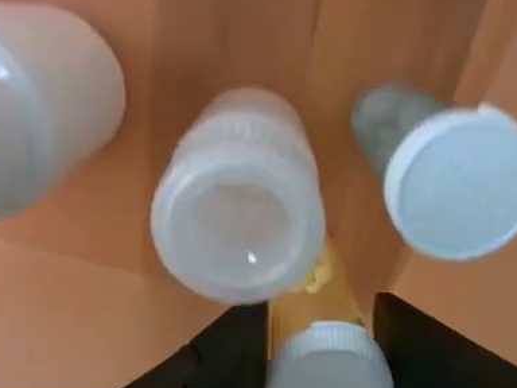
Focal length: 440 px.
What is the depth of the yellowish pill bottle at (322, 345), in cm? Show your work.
Real size ≈ 2.1 cm
Endpoints: (268, 370), (364, 327)
Size in the image = √((364 − 268)² + (370 − 327)²) = 105 px
Distance from the camera = focal length × real size / size in the image = 440 × 2.1 / 105 = 8.8 cm
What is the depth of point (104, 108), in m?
0.113
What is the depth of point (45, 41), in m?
0.093
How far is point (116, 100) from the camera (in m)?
0.122
